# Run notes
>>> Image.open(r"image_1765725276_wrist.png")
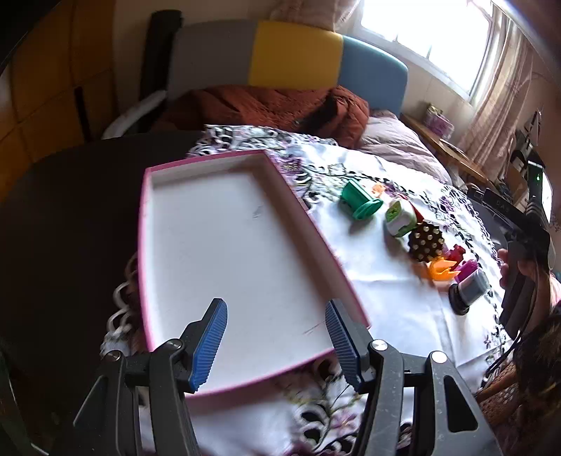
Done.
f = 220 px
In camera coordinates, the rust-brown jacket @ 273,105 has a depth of 635 mm.
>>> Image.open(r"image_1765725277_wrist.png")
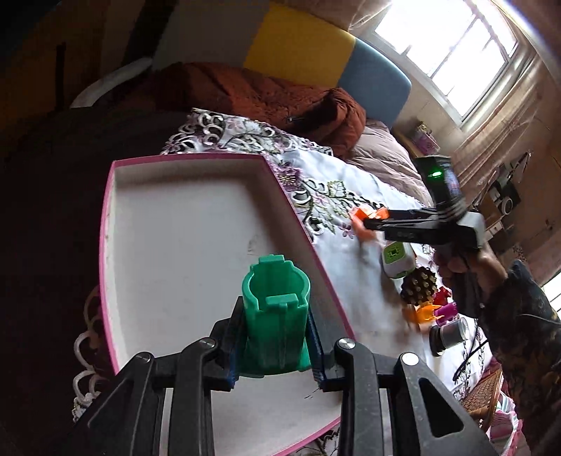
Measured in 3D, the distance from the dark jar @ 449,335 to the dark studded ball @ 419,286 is 110 mm.
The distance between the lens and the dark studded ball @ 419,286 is 266 mm.
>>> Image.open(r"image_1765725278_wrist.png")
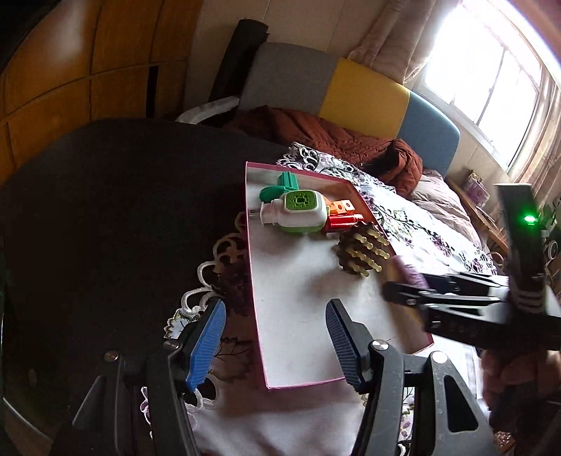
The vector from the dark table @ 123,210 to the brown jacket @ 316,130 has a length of 699 mm.
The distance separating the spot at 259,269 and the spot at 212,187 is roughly 156 mm.
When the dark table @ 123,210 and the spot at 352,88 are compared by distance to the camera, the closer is the dark table @ 123,210.
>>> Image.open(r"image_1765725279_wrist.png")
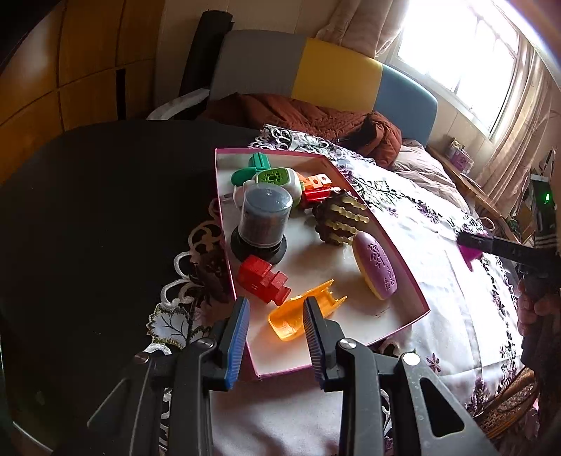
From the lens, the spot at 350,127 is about 652 mm away.
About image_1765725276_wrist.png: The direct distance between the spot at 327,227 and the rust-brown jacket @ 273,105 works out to 584 mm.
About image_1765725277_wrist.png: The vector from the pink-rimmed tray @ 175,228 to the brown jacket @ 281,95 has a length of 595 mm.
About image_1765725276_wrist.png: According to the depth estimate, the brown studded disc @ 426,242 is 270 mm from the camera.
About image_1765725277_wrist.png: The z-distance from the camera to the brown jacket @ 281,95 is 560 mm.
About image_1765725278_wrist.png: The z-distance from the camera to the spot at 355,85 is 724 mm.
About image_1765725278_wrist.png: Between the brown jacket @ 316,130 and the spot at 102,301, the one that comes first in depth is the spot at 102,301.
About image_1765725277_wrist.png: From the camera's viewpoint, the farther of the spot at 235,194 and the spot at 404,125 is the spot at 404,125.
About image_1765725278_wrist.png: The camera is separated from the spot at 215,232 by 245 mm.
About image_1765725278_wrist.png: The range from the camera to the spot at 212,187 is 301 mm.
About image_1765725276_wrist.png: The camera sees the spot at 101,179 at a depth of 289 mm.
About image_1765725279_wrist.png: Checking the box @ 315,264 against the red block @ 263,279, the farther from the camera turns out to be the box.
